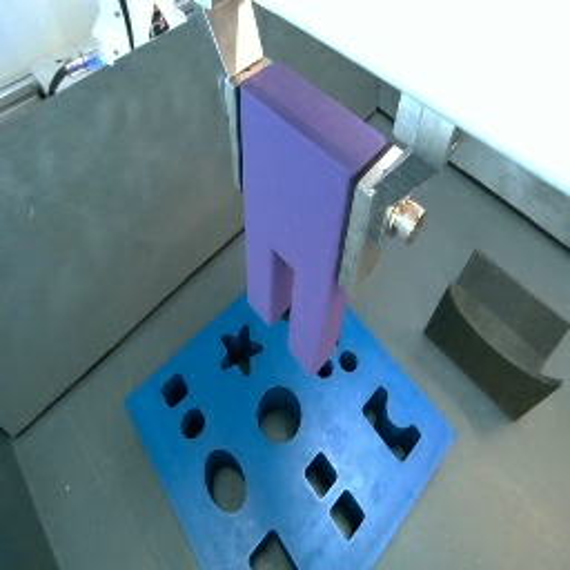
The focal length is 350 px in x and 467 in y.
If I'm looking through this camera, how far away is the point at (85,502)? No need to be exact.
34 cm.

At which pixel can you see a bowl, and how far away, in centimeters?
Not in the image.

